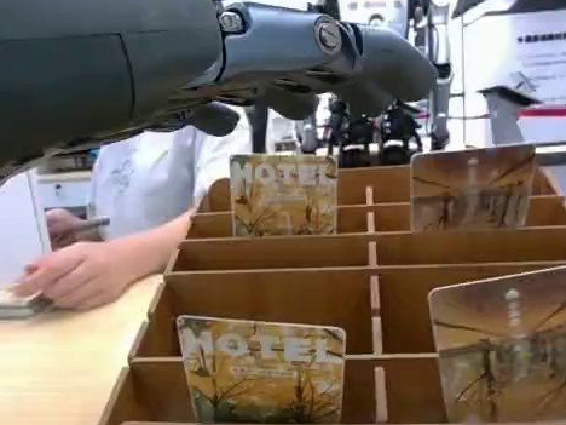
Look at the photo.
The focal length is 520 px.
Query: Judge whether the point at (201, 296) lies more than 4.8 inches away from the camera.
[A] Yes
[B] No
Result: A
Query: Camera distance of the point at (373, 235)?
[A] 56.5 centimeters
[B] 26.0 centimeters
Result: B
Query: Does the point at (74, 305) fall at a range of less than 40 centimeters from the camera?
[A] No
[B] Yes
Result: A
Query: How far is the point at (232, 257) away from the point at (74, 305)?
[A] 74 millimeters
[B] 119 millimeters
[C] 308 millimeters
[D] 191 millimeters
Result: C
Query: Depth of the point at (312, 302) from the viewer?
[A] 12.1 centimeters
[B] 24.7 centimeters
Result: B
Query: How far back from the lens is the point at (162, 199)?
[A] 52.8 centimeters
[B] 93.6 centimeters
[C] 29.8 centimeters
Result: B
